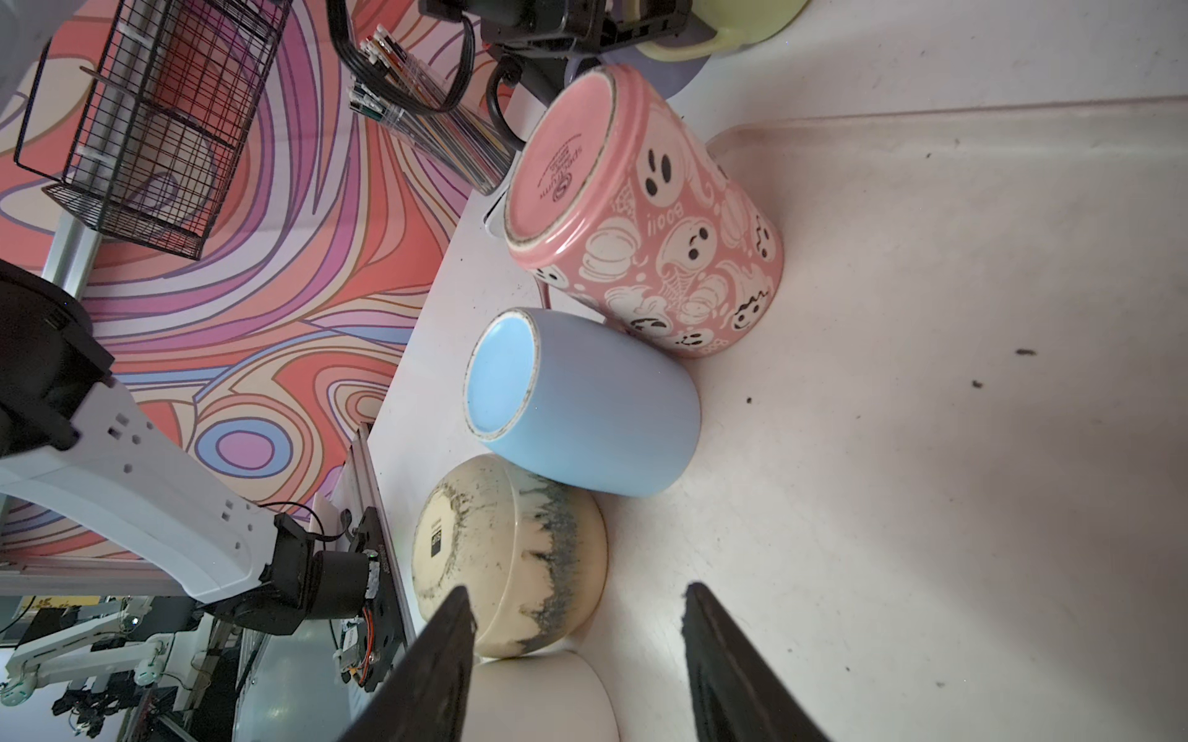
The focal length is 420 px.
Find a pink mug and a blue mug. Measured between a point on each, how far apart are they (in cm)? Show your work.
Pink mug: pixel (633, 225), depth ≈ 15.5 cm
Blue mug: pixel (579, 403), depth ≈ 17.4 cm
Gap in the image plane ≈ 6.7 cm
Depth gap = 17.4 - 15.5 = 1.9 cm
Straight-line distance = sqrt(gap in the image plane^2 + depth gap^2) = sqrt(6.7^2 + 1.9^2) = 7.0 cm
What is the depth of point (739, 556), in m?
0.187
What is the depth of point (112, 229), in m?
0.477
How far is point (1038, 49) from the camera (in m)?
0.160
